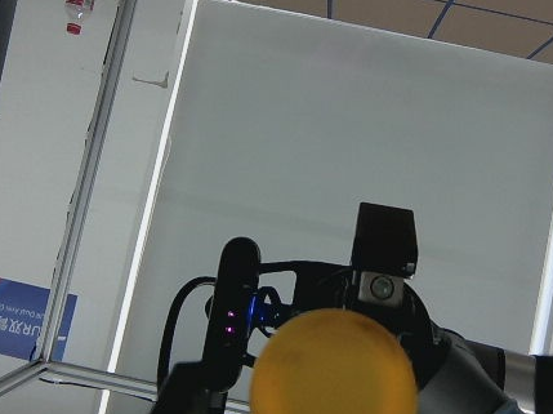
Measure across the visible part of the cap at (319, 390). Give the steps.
Physical span ≈ 6.4 cm
Edge pixels: (250, 390), (417, 390)
Apparent span = 417 - 250 = 167 px
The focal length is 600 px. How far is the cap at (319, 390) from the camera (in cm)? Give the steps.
Distance from the camera = focal length × physical span / apparent span = 600 × 6.4 / 167 = 23.0 cm
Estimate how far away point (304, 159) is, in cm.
239.1
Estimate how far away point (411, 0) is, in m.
1.220
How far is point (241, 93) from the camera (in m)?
2.426
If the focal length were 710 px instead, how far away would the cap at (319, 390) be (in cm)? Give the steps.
Distance from the camera = focal length × physical span / apparent span = 710 × 6.4 / 167 = 27.2 cm
